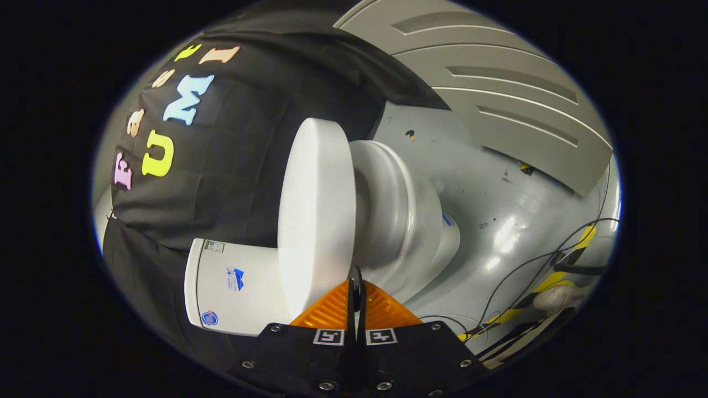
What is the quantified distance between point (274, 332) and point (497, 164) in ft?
2.280

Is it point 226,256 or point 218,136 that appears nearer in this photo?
point 226,256

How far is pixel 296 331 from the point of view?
6.3cm

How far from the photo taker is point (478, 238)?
473 mm

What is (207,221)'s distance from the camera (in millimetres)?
869

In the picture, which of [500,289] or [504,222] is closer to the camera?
[500,289]

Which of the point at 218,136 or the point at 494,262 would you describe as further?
the point at 218,136

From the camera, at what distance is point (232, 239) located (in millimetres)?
1004

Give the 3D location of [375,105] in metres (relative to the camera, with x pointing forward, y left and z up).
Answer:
(1.082, -0.111, 0.802)

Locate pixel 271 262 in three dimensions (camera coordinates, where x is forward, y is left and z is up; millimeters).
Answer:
(484, 271, -197)

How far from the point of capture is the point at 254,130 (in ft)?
2.679

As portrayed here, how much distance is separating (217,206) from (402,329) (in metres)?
1.229

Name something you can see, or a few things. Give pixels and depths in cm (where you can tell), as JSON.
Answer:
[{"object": "grey floor", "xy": [498, 182], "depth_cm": 46.5}, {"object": "tank", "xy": [232, 287], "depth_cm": 33.5}, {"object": "grey ribbed panel", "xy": [498, 83]}]

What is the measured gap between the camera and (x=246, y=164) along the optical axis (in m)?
0.882

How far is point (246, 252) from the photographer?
18.49 inches

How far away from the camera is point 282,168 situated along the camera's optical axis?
3.260 feet

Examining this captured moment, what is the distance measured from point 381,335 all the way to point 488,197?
59.6 centimetres

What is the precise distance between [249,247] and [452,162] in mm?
801
